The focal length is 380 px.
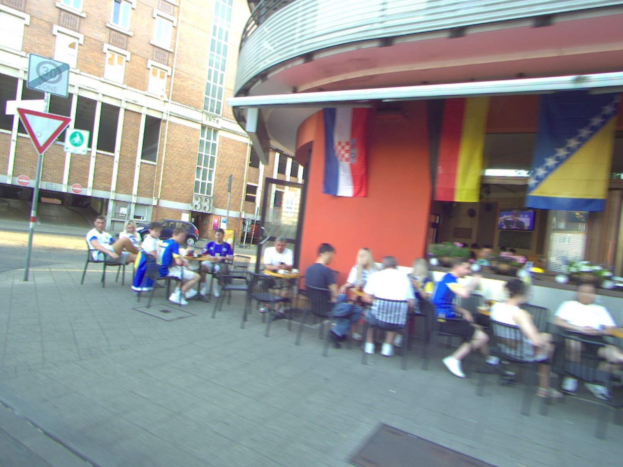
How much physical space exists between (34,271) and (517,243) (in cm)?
1386

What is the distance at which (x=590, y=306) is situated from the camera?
465 cm

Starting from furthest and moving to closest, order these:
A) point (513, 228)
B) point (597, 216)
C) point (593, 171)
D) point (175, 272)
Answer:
1. point (513, 228)
2. point (175, 272)
3. point (597, 216)
4. point (593, 171)

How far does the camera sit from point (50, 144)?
7.15 m

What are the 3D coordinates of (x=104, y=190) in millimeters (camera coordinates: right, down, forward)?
(-13459, -2656, 25755)

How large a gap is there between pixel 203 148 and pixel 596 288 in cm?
2833

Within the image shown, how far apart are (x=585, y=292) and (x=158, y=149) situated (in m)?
27.7

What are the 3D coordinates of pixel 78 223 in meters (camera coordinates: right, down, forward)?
(-16.07, -0.64, 27.27)

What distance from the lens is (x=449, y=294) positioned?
4617 millimetres

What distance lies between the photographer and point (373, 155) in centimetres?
656

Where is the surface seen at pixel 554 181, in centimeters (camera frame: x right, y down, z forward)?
(321, -66, 495)

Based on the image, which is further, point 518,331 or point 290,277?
point 290,277

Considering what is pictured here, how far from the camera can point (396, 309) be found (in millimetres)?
4489

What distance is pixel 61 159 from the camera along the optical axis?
2426 centimetres

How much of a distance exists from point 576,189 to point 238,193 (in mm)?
28014

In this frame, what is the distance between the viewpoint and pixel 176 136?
2808 cm

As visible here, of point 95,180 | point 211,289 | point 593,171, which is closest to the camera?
point 593,171

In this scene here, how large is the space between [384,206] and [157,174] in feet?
80.5

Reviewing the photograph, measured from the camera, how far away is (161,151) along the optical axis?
90.4 ft

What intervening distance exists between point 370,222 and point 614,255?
3459 mm

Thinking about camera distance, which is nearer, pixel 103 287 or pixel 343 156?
pixel 343 156

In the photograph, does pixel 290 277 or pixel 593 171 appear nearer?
pixel 593 171

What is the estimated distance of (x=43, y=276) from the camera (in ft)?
25.5
